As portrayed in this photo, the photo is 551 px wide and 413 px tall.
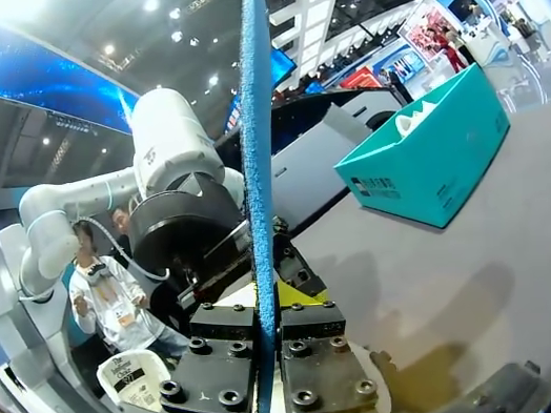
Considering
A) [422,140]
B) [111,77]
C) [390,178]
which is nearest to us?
[422,140]

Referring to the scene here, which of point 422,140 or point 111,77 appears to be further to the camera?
point 111,77

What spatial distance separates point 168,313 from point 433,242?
3.240 meters

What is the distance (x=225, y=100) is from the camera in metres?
5.985

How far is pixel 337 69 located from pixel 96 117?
23.863 feet

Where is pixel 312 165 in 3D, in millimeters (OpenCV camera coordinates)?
(437, -479, 2556)

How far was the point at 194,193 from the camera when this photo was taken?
18.2cm

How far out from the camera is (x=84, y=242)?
108.5 centimetres

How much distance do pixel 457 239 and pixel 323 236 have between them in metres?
0.448

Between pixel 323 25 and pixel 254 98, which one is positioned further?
pixel 323 25

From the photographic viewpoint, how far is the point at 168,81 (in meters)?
4.863

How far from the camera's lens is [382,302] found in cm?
23.9

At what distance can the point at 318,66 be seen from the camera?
610.8 centimetres

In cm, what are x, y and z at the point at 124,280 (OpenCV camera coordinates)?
(-100.0, 49.9, 118.2)

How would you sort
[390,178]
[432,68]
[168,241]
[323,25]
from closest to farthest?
[168,241] → [390,178] → [432,68] → [323,25]

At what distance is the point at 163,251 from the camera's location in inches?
5.81

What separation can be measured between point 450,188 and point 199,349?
334 millimetres

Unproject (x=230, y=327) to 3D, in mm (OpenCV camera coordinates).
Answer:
(-16, 44, 72)

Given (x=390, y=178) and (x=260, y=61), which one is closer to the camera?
(x=260, y=61)

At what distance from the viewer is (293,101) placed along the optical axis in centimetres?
247.4

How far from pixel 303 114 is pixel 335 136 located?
1.576 ft

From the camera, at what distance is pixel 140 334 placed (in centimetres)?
101.9

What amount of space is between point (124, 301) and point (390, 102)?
3.457m
